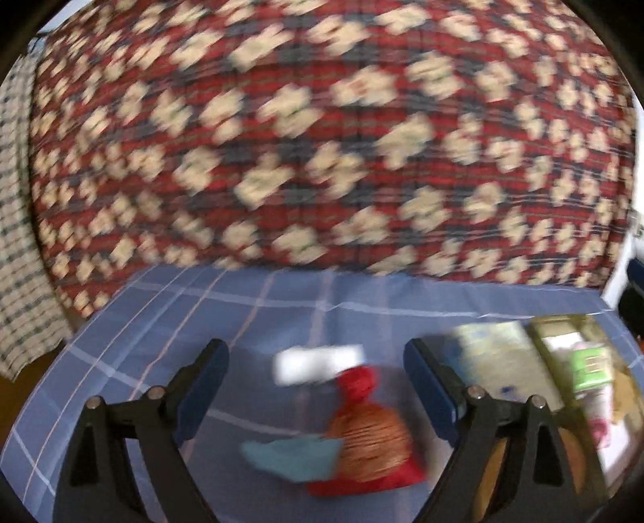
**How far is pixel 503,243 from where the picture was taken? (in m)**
About 0.358 meters

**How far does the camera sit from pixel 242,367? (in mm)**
About 237 millimeters

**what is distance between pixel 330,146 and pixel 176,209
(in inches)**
About 10.7 inches

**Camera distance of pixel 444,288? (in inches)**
About 14.8 inches

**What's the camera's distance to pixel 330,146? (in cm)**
About 29.2 centimeters

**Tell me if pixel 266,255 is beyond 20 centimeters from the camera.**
Yes

